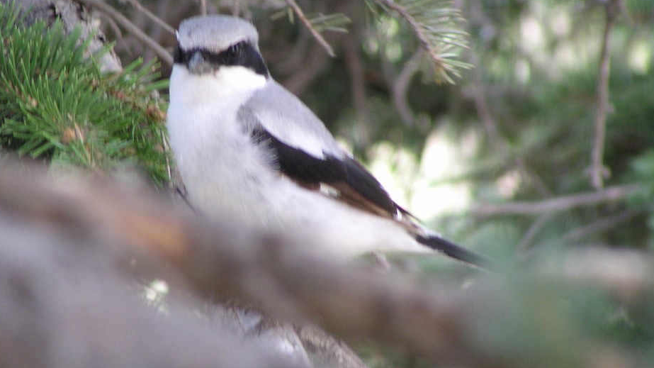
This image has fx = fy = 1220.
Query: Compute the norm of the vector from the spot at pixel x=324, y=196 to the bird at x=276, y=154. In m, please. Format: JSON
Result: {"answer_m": 0.037}
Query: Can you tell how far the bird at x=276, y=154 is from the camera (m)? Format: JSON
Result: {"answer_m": 0.663}
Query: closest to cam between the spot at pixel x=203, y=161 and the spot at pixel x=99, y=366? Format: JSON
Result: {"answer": "spot at pixel x=99, y=366"}
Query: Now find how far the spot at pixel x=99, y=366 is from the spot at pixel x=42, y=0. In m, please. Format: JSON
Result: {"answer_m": 0.299}
